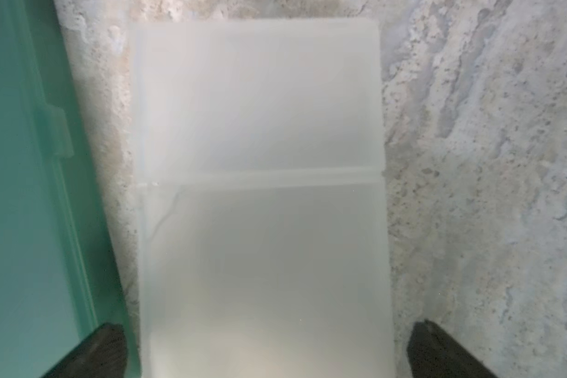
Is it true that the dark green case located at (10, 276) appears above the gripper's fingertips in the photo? yes
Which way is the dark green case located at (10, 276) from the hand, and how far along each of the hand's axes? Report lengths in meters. left by 0.088 m, then up by 0.007 m, then forward by 0.017 m
